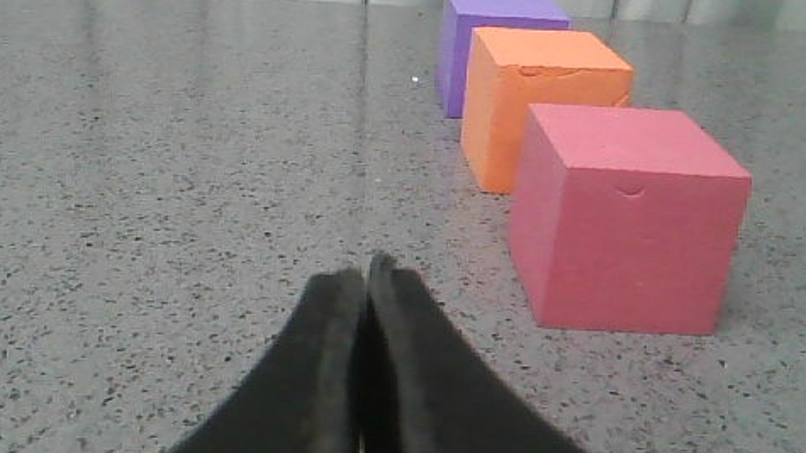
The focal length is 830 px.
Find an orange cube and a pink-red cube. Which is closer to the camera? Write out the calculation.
Orange cube: pixel (518, 68), depth ≈ 35.6 cm
Pink-red cube: pixel (630, 197), depth ≈ 26.6 cm
Compare the depths: 26.6 < 35.6
Answer: pink-red cube
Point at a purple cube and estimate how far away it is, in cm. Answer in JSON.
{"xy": [469, 9], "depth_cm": 45.3}
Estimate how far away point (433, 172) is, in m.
0.398
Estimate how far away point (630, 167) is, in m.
0.265
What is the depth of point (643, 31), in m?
0.683
